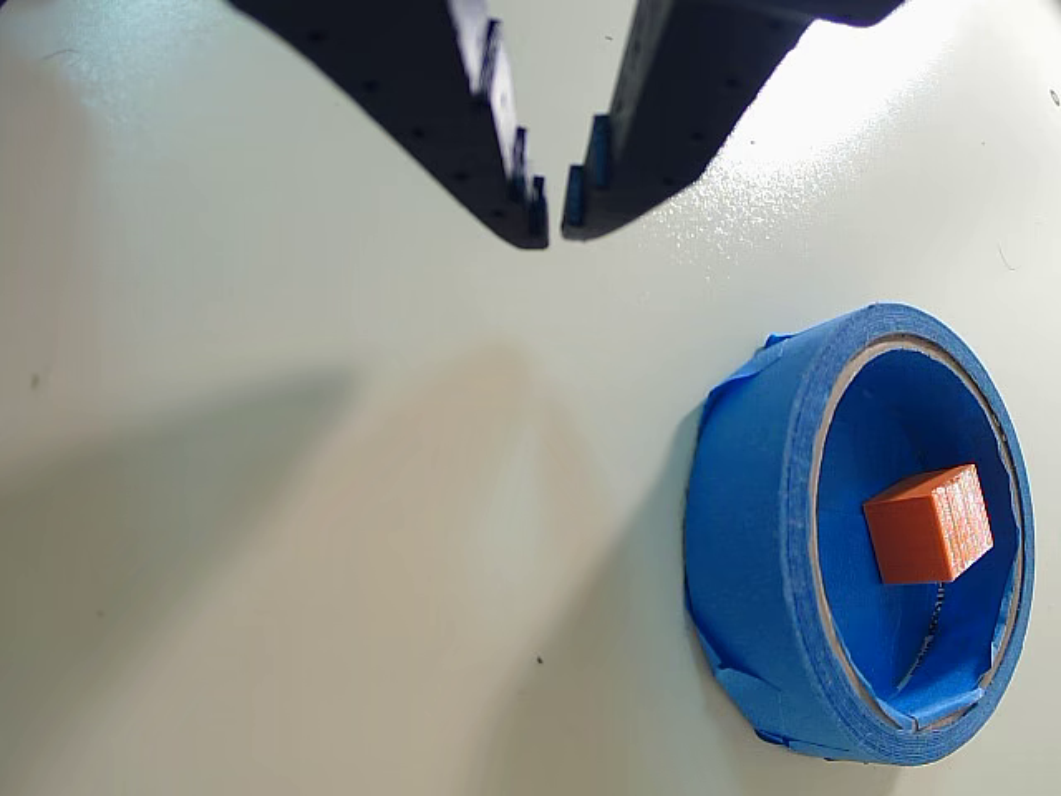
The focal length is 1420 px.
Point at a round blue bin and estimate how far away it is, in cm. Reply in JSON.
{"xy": [756, 516], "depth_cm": 16.1}
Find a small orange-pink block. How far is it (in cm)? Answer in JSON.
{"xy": [929, 526], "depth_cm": 17.9}
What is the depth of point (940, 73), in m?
0.208
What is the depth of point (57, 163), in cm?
12.4
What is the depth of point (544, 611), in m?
0.155
